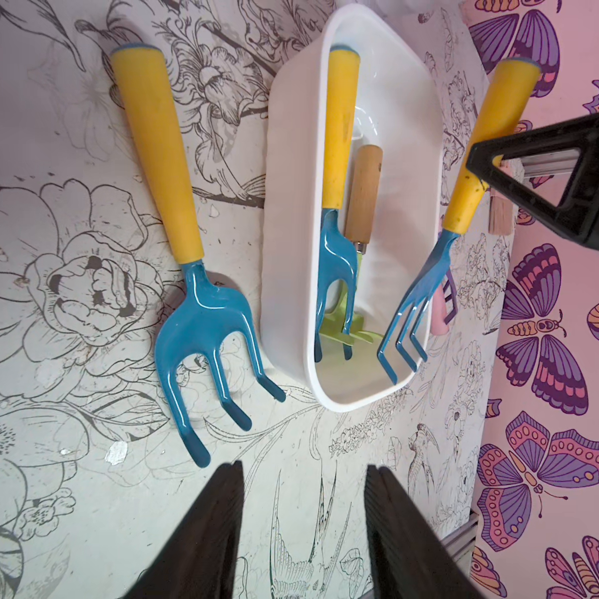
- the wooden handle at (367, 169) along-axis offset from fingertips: 9.7 inches.
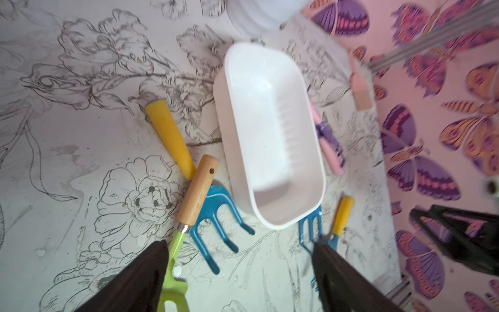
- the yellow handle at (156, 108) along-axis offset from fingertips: 5.7 inches.
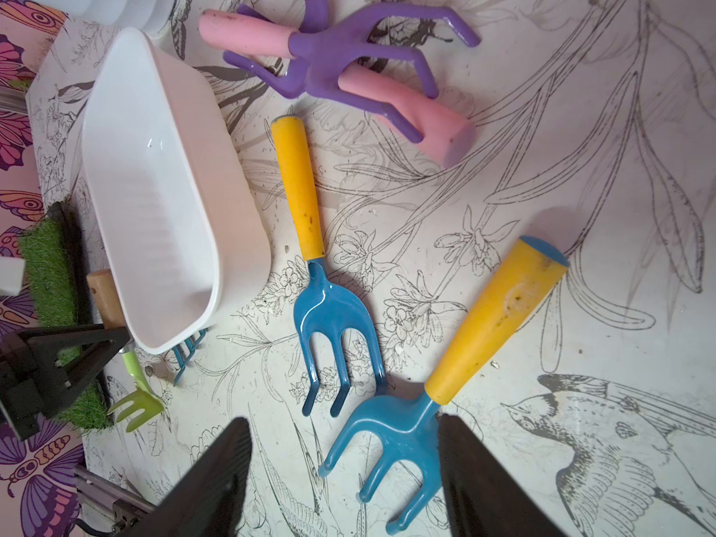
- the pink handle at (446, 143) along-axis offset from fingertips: 4.2 inches.
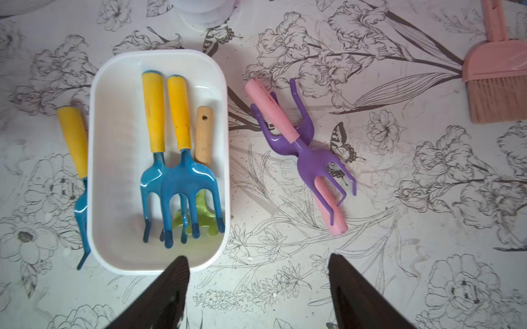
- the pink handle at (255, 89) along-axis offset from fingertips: 8.0 inches.
